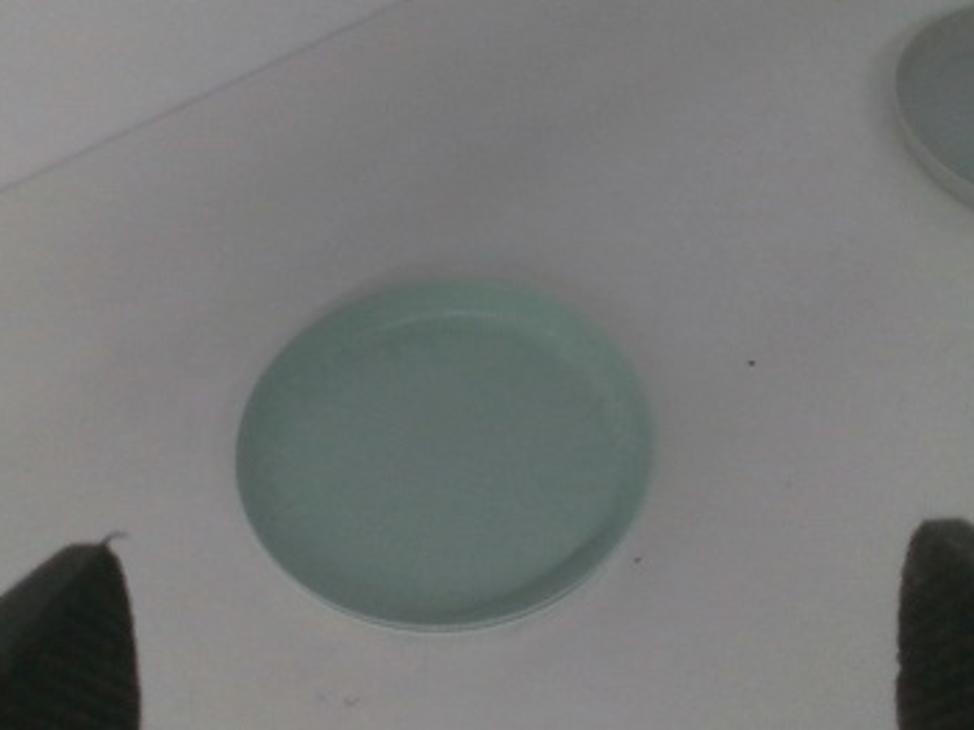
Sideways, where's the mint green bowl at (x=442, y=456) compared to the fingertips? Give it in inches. 0.7in left.
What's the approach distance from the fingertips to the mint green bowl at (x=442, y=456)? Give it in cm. Around 40.1cm.
